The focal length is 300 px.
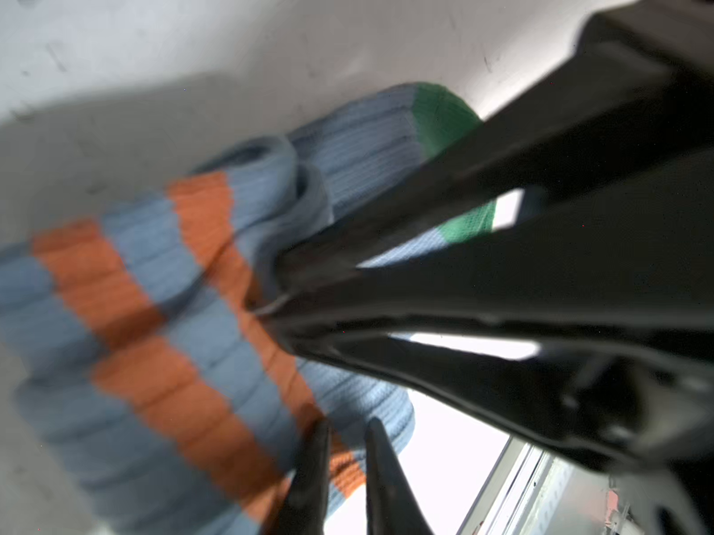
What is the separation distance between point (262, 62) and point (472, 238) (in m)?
0.078

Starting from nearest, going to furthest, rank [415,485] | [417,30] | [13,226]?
1. [13,226]
2. [417,30]
3. [415,485]

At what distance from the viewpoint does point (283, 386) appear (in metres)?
0.077

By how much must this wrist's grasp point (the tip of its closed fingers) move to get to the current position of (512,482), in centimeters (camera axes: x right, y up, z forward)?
(13.0, -11.3, 15.6)

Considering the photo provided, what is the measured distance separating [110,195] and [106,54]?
2.9 centimetres

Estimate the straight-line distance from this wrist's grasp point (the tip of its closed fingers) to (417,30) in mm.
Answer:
141

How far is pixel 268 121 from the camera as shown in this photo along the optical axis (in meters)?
0.088

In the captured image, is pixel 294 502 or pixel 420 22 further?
pixel 420 22

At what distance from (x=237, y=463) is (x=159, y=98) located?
8.3 centimetres

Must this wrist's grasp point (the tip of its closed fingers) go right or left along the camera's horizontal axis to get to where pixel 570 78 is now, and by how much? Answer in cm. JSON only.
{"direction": "right", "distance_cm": 4.1}

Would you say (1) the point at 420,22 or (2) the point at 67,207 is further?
(1) the point at 420,22

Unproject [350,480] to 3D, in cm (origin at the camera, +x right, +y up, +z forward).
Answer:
(-0.2, -6.3, 9.7)

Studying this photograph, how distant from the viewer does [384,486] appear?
2.68 inches

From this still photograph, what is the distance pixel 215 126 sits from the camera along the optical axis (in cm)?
8.0

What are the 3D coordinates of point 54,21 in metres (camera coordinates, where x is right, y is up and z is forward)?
(-0.062, 0.047, 0.058)

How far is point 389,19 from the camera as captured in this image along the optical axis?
10.9 cm

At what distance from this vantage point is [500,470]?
236mm

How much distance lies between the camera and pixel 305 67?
0.092m

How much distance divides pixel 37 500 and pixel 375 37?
0.159 metres

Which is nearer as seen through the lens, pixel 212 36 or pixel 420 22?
pixel 212 36

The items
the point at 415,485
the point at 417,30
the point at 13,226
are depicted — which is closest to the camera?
the point at 13,226

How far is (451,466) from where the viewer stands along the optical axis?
7.43 inches

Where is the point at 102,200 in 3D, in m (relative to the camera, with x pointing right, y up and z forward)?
(-0.060, 0.015, 0.068)

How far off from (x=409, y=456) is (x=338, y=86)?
0.166 meters

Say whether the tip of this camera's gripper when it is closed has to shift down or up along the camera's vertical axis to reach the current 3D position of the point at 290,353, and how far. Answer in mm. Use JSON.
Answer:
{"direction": "up", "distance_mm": 30}

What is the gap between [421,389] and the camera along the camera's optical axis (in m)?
0.069

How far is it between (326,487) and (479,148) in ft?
0.261
